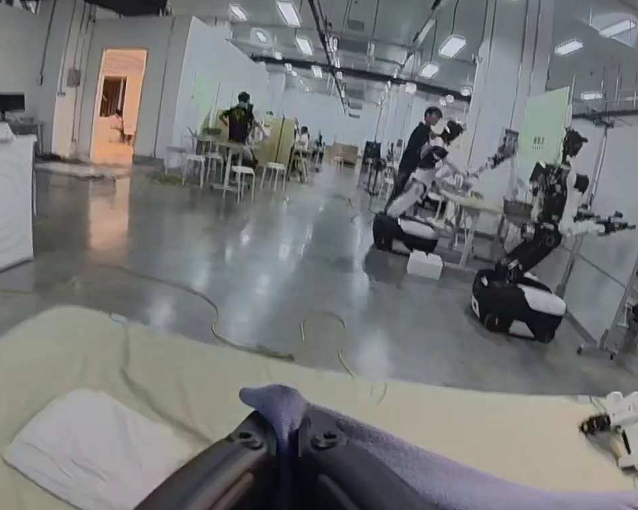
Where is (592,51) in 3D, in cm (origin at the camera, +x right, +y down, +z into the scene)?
(583.3, -424.0, 592.5)

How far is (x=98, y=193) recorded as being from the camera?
421.3 centimetres

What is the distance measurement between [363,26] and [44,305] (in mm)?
7769

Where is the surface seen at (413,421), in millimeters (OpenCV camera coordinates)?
(218, 375, 794)

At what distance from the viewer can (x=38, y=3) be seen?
488.1 centimetres

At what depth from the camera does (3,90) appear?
4844 millimetres

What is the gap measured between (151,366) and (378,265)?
2.919 meters

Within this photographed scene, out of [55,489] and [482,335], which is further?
[482,335]

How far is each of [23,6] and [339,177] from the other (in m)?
7.063

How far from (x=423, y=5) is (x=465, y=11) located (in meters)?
1.309

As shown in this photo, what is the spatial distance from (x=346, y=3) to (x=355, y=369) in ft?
25.258

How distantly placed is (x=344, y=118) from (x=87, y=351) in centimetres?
705.0

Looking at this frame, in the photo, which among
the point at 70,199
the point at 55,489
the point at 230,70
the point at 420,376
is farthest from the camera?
the point at 230,70

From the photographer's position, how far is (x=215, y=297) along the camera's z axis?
2.272m

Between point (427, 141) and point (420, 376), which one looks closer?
point (420, 376)

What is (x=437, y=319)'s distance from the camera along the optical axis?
8.484 feet

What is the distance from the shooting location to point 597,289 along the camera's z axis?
267.4 cm

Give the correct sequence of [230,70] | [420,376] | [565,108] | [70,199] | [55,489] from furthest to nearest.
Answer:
[230,70] → [70,199] → [565,108] → [420,376] → [55,489]

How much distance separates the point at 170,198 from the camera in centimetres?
461.4

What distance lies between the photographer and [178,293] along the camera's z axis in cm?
220.9

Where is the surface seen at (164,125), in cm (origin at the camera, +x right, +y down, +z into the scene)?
(-283.2, -240.4, 636.6)

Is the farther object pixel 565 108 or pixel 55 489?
pixel 565 108

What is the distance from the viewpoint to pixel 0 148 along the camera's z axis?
1617mm
